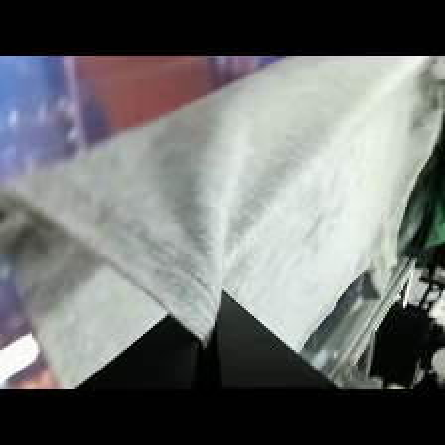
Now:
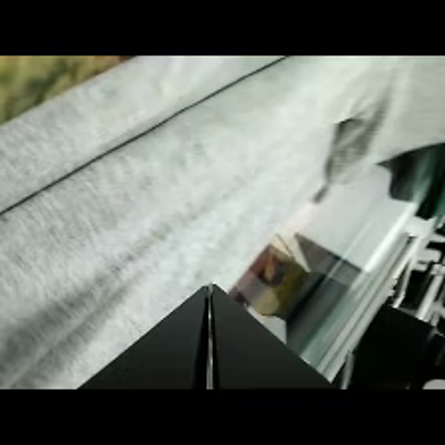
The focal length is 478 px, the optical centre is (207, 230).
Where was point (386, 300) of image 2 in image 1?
[397, 305]
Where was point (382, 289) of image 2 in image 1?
[393, 295]
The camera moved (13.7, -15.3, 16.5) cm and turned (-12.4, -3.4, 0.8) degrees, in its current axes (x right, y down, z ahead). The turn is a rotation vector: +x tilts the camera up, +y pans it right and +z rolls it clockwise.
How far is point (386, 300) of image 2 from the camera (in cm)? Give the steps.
Same point in image 1: (397, 305)
Lens distortion: small
Without the rotation = (397, 305) rotated by (12.4, 3.4, -0.8) degrees = (429, 199)
Disparity in y = 199 − 300 = -101 px
Pixels from centre = 199 − 230 = -31 px
Depth = (focal length × move down − pixels from centre × move ahead) ÷ disparity = (478 × (-15.3) − (-31) × 16.5) ÷ (-101) = (-7313.4 − (-511.5)) ÷ (-101) = -6801.9 ÷ (-101) = 67.3 cm
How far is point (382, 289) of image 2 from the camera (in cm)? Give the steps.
Same point in image 1: (393, 295)
Lens distortion: small
Without the rotation = (393, 295) rotated by (12.4, 3.4, -0.8) degrees = (426, 189)
Disparity in y = 189 − 289 = -100 px
Pixels from centre = 189 − 230 = -41 px
Depth = (focal length × move down − pixels from centre × move ahead) ÷ disparity = (478 × (-15.3) − (-41) × 16.5) ÷ (-100) = (-7313.4 − (-676.5)) ÷ (-100) = -6636.9 ÷ (-100) = 66.4 cm
